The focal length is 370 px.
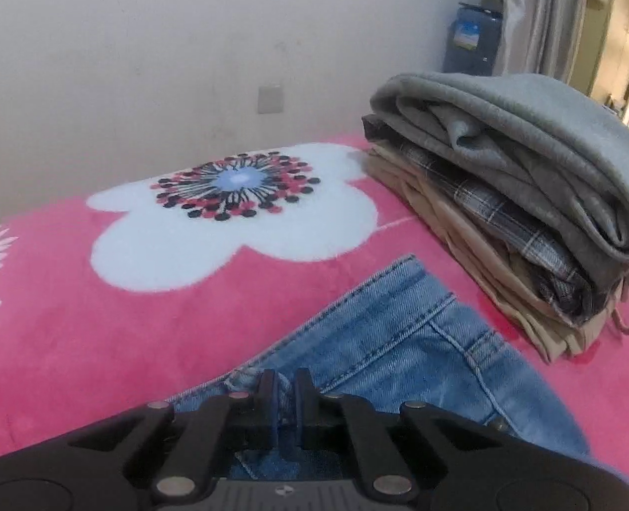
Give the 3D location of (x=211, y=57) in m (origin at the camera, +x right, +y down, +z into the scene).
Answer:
(-0.268, -0.551, 0.885)

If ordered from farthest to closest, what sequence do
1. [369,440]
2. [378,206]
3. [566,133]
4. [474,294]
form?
[378,206], [474,294], [566,133], [369,440]

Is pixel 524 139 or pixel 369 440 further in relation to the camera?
pixel 524 139

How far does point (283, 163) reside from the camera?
0.333 metres

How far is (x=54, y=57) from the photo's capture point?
641 millimetres

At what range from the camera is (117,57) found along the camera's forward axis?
2.434 feet

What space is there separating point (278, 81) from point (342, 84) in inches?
9.33

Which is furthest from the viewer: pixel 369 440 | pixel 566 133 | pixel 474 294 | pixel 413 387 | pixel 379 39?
pixel 379 39

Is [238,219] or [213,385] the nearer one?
[213,385]

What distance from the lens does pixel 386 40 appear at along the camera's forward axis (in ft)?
3.670

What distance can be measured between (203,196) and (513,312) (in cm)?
23.7

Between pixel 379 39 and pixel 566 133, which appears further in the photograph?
pixel 379 39

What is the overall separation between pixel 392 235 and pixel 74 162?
3.091 ft

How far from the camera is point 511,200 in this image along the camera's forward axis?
0.226 metres

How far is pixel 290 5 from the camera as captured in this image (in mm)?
893

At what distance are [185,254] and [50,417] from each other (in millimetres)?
125

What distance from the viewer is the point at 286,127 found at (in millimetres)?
1158

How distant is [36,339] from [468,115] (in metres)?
0.305

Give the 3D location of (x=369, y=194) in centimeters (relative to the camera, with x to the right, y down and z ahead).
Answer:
(4.5, -5.1, 30.0)

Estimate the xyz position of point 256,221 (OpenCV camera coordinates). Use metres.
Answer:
(-0.040, -0.024, 0.253)

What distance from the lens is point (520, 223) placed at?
21.1 centimetres

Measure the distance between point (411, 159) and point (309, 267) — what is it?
0.424 feet

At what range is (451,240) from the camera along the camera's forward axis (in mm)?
259
